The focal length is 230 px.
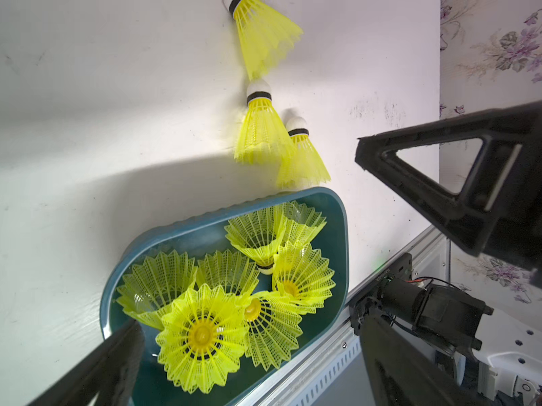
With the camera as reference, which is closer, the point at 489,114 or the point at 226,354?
the point at 489,114

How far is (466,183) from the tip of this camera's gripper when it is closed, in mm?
124

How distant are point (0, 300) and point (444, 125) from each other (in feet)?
1.00

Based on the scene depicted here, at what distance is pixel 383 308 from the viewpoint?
0.45 meters

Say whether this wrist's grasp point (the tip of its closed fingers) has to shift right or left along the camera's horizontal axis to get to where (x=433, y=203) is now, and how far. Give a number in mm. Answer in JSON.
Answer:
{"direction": "right", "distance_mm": 97}

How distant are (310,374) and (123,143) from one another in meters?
0.40

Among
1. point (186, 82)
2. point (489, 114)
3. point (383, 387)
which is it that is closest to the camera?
point (383, 387)

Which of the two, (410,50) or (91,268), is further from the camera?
(410,50)

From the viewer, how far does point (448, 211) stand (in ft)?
0.42

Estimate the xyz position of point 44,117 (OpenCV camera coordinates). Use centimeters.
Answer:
(-16.3, -5.8, 15.1)

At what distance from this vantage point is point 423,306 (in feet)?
1.32

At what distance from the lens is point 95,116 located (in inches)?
6.62

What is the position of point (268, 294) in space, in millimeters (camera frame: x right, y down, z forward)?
(-4, 85, 227)

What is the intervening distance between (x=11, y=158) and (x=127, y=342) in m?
0.16

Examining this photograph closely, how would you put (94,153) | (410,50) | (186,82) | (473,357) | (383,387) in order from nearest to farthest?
(383,387) → (94,153) → (186,82) → (473,357) → (410,50)

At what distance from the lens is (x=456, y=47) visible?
52.1 centimetres

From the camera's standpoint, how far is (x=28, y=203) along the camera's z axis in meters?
0.15

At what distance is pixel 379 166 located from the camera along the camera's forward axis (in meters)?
0.15

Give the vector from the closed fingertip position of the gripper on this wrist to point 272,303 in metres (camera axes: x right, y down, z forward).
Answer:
(0.008, 0.049, 0.145)

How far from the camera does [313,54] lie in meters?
0.29

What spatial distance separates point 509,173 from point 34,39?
0.29 m

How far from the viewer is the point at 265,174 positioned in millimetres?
270

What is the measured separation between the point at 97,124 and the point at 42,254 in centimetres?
10.2

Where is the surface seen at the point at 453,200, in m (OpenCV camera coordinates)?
(0.097, -0.001, 0.129)

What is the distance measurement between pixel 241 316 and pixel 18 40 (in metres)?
0.25

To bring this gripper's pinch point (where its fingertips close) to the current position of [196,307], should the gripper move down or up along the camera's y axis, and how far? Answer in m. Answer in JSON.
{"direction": "down", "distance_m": 0.034}

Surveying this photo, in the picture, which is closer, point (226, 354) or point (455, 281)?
point (226, 354)
